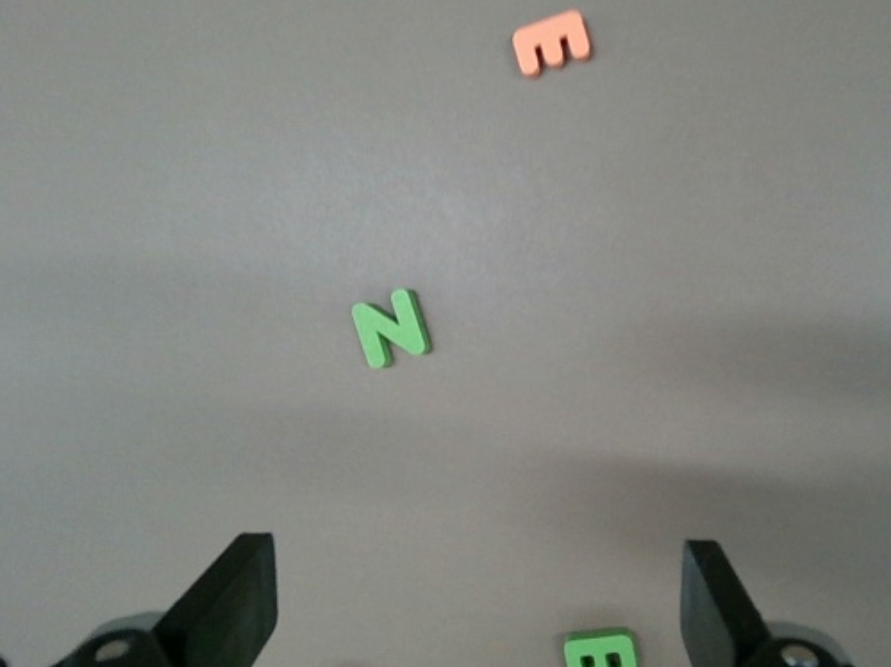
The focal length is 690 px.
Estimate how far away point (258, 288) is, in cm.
33.8
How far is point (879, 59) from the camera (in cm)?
28.8
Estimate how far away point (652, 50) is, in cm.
30.3
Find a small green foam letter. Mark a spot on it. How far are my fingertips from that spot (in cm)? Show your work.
Where the fingertips would meet: at (480, 572), depth ≈ 16.4 cm
Small green foam letter: at (377, 329), depth ≈ 32.2 cm
Forward = object depth − fingertip depth = 32.2 − 16.4 = 15.8 cm
Right of the fingertips ≈ -5.7 cm
Down from the fingertips ≈ -5.4 cm
Distance = √(forward² + right² + down²) = √(15.8² + (-5.7)² + (-5.4)²) = 17.6 cm
